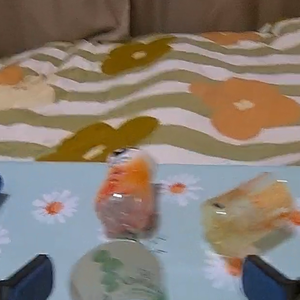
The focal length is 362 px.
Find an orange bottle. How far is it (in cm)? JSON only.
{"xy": [127, 192], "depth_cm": 35.8}
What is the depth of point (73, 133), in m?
0.923
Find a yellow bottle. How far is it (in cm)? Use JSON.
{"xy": [250, 211], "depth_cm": 32.0}
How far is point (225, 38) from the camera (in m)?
1.263
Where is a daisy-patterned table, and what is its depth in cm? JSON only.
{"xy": [67, 236], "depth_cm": 39.6}
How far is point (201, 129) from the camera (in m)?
0.801
